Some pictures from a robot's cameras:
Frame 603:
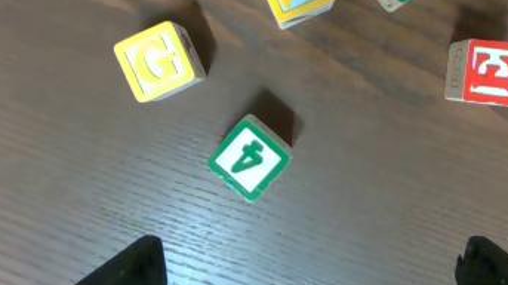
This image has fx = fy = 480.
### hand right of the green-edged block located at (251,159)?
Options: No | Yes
Yes

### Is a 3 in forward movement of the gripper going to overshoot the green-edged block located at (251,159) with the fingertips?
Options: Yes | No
No

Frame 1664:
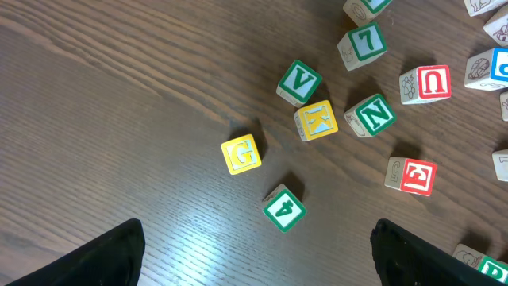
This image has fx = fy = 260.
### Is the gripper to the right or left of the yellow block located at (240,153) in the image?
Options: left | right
right

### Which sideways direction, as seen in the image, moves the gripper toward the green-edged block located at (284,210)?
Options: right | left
right

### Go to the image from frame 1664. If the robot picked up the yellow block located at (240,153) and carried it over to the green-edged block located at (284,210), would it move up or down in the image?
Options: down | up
down

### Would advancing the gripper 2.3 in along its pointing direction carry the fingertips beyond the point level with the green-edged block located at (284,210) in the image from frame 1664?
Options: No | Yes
No

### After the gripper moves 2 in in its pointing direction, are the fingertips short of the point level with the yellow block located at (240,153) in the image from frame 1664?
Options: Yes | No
Yes

